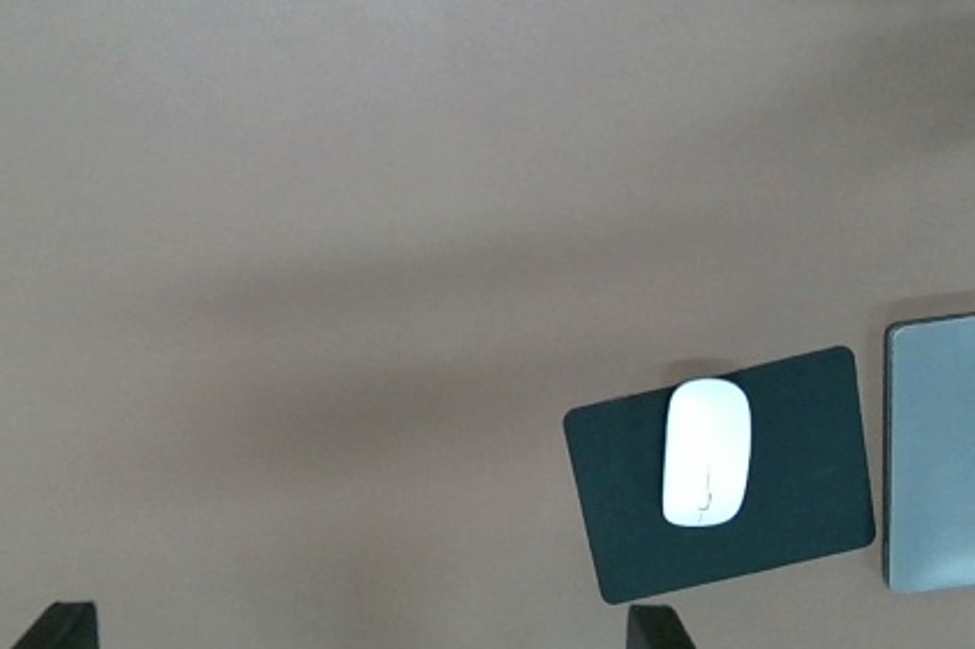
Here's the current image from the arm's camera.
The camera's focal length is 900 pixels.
### What is the distance between the camera and the mouse? Tell me briefly.
The depth is 61.1cm.

### For a two-finger grasp, how wide is the mouse? Tell me briefly.
Approximately 5.9cm.

